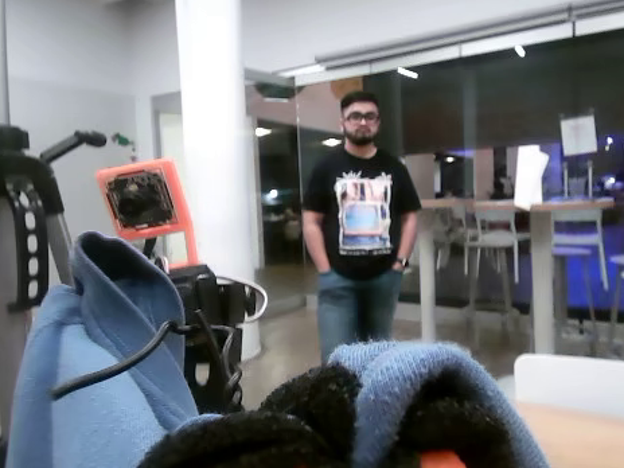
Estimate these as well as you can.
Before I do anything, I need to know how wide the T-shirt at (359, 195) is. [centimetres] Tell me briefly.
Just about 39.6 centimetres.
